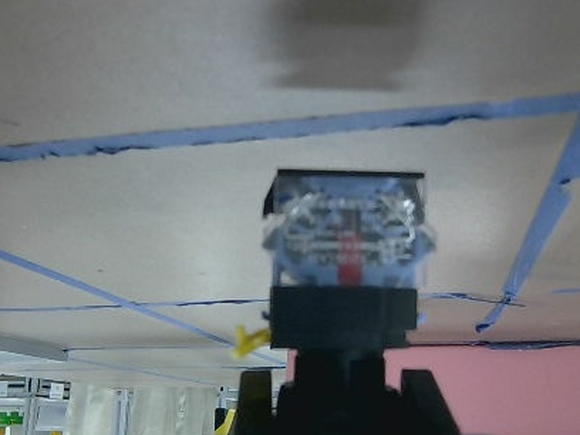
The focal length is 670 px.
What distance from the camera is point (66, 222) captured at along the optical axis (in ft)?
0.85

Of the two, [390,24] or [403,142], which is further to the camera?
[403,142]

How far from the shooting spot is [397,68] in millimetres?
145

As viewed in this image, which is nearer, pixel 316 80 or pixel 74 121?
pixel 316 80

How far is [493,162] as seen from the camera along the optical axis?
0.20 metres

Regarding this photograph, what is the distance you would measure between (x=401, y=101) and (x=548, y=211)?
0.11 meters

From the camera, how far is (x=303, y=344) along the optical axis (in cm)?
13.6

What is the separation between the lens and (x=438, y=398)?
134mm

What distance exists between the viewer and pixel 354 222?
0.14m

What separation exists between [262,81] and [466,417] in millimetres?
522

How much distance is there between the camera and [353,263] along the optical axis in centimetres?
13.6

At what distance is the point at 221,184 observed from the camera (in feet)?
0.71

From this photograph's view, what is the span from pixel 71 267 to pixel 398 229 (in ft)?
0.78

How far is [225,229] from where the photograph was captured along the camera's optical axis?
266mm

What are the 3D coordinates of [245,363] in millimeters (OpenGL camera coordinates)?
(-57, -187, -847)

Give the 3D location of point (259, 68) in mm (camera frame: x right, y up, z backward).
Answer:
(-7, 32, -146)

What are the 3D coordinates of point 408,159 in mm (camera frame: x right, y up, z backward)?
(34, 17, -194)

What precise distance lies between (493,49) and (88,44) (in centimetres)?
8.3

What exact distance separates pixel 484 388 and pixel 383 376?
19.90 inches

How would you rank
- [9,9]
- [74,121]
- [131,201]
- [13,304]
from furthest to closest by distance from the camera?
[13,304] > [131,201] > [74,121] > [9,9]

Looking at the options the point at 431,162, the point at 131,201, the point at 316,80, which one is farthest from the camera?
the point at 131,201

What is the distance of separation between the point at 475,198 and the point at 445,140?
0.171 ft

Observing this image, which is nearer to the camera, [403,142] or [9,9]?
[9,9]
